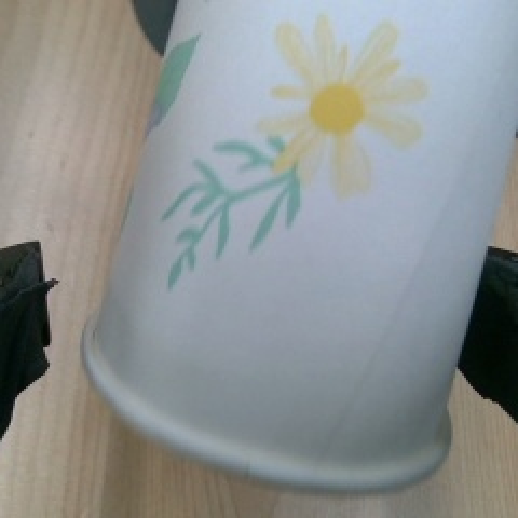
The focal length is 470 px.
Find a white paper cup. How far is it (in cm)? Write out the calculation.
Location: (273, 337)
Endpoints: (136, 181), (482, 258)
Span in the image = √((482 − 136)² + (258 − 181)²) = 354 px
Physical span ≈ 5.0 cm
Distance = focal length × physical span / span in the image = 470 × 5.0 / 354 = 6.6 cm
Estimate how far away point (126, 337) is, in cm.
7.3
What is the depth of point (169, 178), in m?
0.064
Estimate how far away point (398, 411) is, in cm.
6.5
